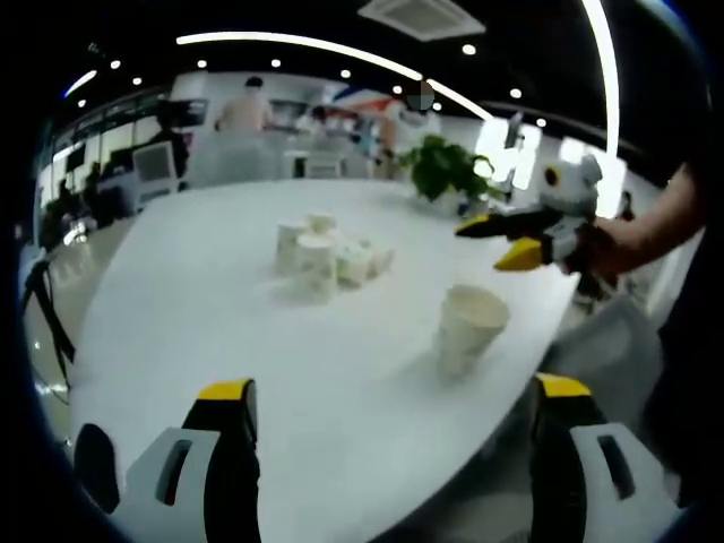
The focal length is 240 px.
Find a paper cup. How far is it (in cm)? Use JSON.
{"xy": [315, 277], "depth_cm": 30.8}
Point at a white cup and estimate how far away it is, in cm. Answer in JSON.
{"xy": [476, 316], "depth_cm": 22.4}
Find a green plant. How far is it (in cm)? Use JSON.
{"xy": [444, 166], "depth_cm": 72.9}
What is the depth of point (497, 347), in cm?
31.2
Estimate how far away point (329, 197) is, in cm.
84.0
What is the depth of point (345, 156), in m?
2.801
